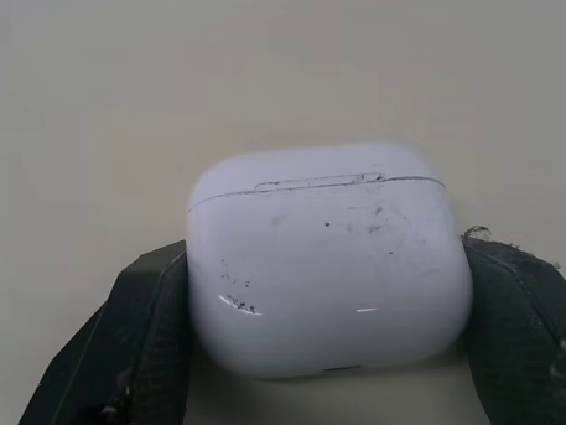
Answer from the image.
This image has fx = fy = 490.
**Tell me the distance between the earbud case at (x=328, y=259) and the spot at (x=238, y=221).**
1.7 centimetres.

**what is distance between the spot at (x=380, y=383) and the spot at (x=408, y=368)**
0.6 centimetres.

**Give me the range from the camera to the earbud case at (x=328, y=259).**
8.0 centimetres.

**Find the real distance, not the image one, between the spot at (x=310, y=379) and the spot at (x=396, y=350).**
1.7 centimetres.

**Depth to the spot at (x=422, y=175), please.**
8.9 centimetres.

**Find the distance between the spot at (x=338, y=294) and the camera.**
7.8 centimetres.

**The spot at (x=422, y=175) is how far from the spot at (x=338, y=294)?**
2.8 centimetres.

**Say the depth of the spot at (x=310, y=379).**
8.7 centimetres.

